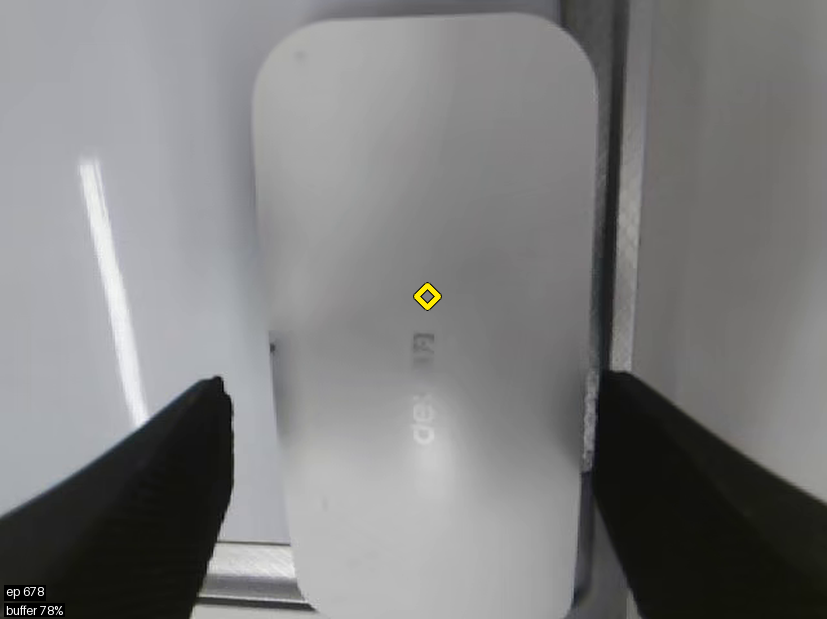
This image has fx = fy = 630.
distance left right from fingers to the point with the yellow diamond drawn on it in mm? Right 3 millimetres
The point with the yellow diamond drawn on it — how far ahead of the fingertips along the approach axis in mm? 6 millimetres
